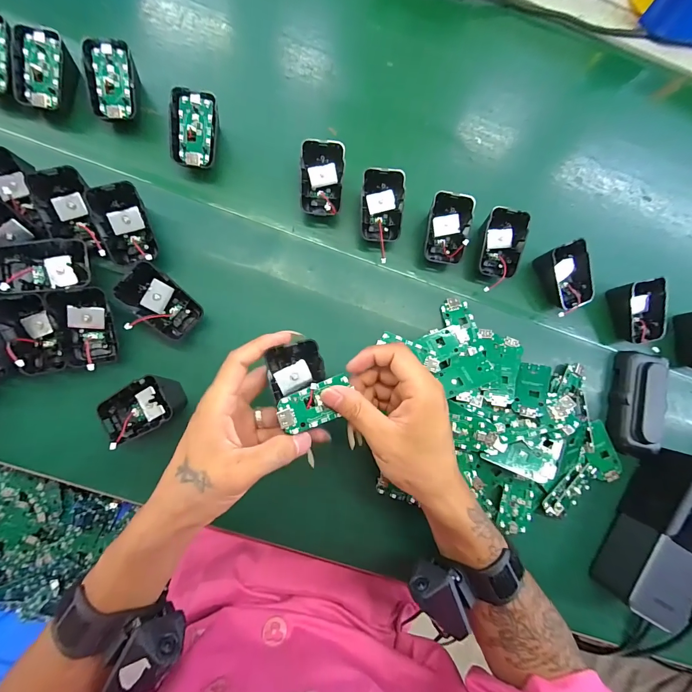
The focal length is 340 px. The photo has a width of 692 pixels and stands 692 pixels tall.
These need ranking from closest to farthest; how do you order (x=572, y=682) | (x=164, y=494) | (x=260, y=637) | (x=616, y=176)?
(x=164, y=494) < (x=572, y=682) < (x=260, y=637) < (x=616, y=176)

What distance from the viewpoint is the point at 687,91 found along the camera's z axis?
0.512m

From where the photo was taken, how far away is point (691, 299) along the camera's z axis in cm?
45.4

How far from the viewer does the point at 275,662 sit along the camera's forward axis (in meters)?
0.297

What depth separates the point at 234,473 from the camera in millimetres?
228

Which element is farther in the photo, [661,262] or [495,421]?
[661,262]

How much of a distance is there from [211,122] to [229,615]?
0.492 meters

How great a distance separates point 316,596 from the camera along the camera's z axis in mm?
364

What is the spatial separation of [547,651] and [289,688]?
0.207 meters

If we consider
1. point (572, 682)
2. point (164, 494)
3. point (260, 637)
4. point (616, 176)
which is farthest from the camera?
point (616, 176)

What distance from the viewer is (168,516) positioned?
223 mm

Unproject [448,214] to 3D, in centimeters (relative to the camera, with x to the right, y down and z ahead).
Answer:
(10.7, -13.8, 35.3)

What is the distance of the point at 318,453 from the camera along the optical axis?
35.3 cm

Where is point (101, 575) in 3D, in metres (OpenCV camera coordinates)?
(-0.166, 0.155, 0.228)

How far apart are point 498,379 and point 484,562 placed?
0.531 feet

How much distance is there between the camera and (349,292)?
34.9 cm

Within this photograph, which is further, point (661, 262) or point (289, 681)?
point (661, 262)

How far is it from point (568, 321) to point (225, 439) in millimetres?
384

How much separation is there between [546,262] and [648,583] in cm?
32.2

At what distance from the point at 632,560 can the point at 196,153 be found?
589 millimetres

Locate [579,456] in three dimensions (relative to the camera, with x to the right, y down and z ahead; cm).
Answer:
(24.5, 11.6, 35.4)

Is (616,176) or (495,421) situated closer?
(495,421)

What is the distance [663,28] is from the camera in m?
0.446
